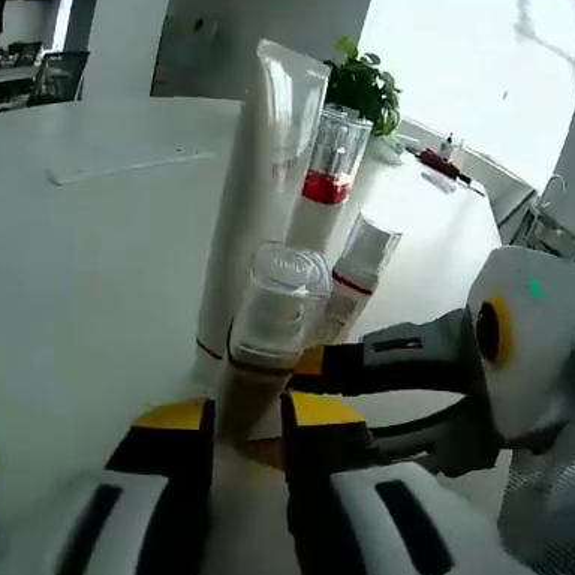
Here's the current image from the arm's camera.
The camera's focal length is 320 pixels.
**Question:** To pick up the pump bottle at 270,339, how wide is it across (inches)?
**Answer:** 1.2 inches

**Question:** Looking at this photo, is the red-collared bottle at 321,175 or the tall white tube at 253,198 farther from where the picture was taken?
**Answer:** The red-collared bottle

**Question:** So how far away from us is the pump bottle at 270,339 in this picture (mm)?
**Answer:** 114 millimeters

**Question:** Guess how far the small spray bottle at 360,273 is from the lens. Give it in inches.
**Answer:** 6.6 inches

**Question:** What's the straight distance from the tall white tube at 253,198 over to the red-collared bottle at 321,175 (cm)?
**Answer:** 6.5 centimeters

